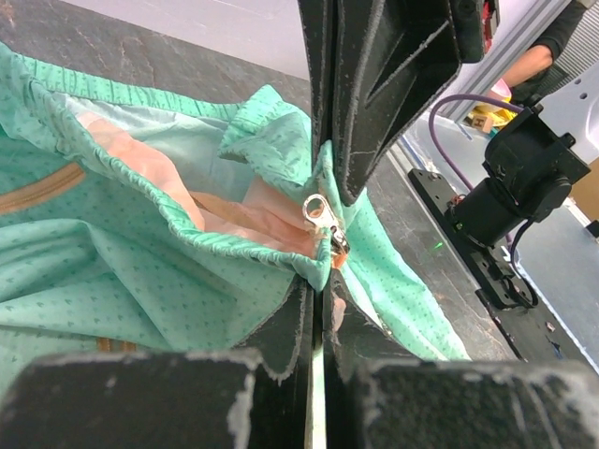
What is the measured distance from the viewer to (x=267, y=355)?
7.5cm

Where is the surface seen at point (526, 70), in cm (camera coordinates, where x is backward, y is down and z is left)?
(-121.0, -47.9, -70.6)

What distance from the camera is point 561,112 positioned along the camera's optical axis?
0.365 metres

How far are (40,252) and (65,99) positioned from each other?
0.156m

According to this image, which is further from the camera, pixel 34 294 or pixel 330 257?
pixel 34 294

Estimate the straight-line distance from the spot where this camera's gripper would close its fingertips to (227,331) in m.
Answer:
0.079

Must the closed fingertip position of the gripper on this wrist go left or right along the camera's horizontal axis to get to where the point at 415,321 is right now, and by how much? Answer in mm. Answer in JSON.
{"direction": "right", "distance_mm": 82}

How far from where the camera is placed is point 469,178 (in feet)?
1.958

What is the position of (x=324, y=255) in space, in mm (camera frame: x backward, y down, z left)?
(-135, 10, -8)

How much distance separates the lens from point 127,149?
209 mm

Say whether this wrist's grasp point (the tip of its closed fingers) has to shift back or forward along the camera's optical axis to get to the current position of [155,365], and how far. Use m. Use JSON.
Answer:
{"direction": "back", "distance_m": 0.115}

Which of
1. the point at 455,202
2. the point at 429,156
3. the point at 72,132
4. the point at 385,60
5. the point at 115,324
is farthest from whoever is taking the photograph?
the point at 429,156

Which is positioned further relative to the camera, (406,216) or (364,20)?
(406,216)

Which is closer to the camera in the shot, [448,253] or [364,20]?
[364,20]

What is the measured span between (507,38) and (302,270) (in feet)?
2.399

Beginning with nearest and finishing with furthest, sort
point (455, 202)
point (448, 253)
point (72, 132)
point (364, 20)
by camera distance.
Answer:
point (364, 20), point (72, 132), point (448, 253), point (455, 202)

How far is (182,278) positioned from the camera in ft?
0.670

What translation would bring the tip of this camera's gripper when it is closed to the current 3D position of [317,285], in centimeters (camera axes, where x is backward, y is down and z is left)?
(2.8, -0.1, 0.2)

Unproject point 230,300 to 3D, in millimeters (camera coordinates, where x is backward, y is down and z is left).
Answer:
(-209, 39, 35)

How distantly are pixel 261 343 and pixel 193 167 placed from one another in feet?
0.811

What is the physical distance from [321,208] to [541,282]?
46.2cm

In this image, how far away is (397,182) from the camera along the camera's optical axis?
0.478 meters

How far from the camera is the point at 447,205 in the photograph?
484 mm

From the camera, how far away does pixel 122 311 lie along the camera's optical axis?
0.600ft

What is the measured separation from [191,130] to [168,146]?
25 millimetres

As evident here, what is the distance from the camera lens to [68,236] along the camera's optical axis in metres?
0.189

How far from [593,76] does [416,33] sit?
0.299 m
